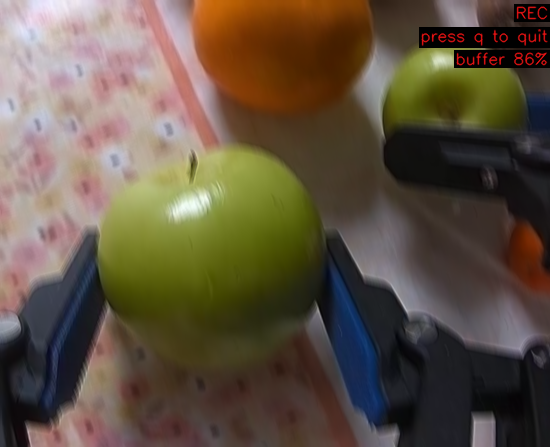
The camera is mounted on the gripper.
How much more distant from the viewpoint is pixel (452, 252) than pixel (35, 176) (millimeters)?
34
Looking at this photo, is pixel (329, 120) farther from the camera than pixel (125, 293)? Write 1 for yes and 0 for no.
1
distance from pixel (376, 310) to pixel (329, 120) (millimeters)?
92
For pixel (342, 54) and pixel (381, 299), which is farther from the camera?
pixel (342, 54)
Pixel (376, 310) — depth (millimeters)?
91
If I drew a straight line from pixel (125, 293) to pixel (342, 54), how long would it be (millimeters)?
91
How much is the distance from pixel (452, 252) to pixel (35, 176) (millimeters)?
151
